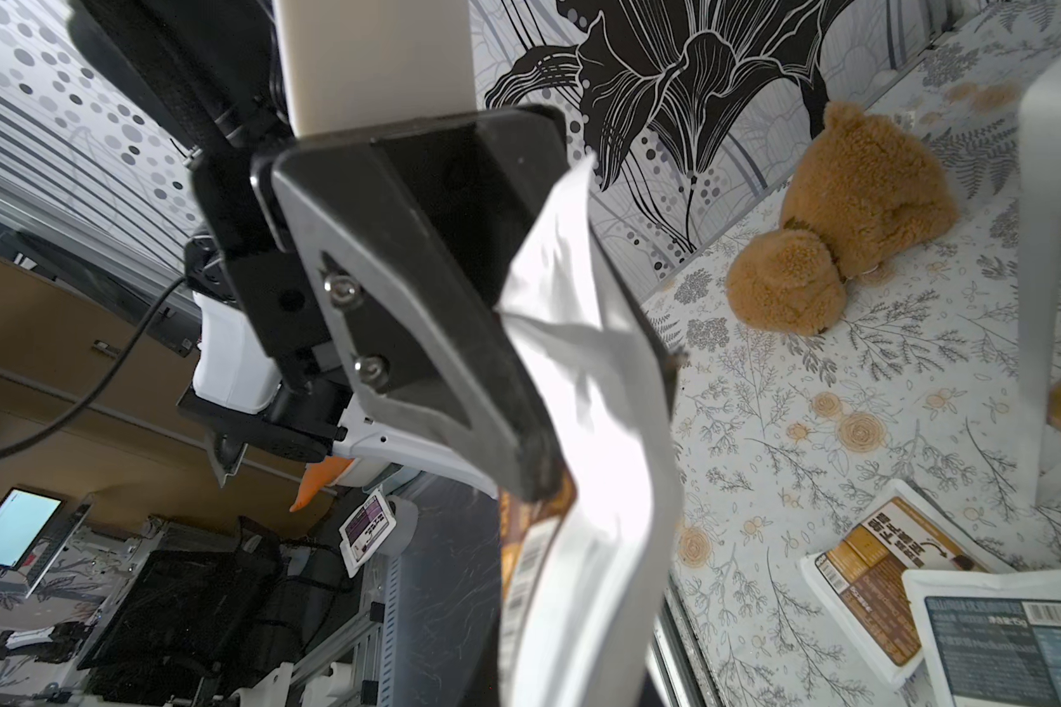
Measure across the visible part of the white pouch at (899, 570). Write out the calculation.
Real size ≈ 11.8 cm
Endpoints: (843, 630), (948, 520)
Size in the image = √((948 - 843)² + (630 - 520)²) = 152 px
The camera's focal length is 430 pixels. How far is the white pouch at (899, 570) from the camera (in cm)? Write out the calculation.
Depth = focal length × real size / size in the image = 430 × 11.8 / 152 = 33.4 cm
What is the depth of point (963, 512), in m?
0.347
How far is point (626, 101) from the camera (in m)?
0.606
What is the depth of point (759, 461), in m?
0.471
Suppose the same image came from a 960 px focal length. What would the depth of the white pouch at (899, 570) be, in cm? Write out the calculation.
Depth = focal length × real size / size in the image = 960 × 11.8 / 152 = 74.5 cm
